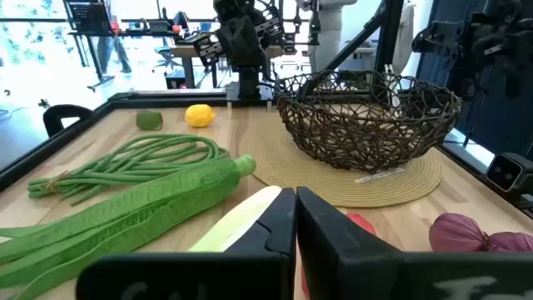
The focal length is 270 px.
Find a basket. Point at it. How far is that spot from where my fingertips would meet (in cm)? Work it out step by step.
Where the fingertips would meet: pixel (294, 200), depth: about 11.0 cm
Basket: pixel (339, 132), depth: about 39.9 cm
Forward = object depth - fingertip depth = 39.9 - 11.0 = 28.9 cm
Right of the fingertips: about 9.4 cm
Down from the fingertips: about -5.0 cm
Straight-line distance = sqrt(forward^2 + right^2 + down^2) = sqrt(28.9^2 + 9.4^2 + (-5.0)^2) = 30.8 cm
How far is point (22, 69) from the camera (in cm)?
406.0
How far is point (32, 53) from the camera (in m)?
3.968
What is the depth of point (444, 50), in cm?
82.1
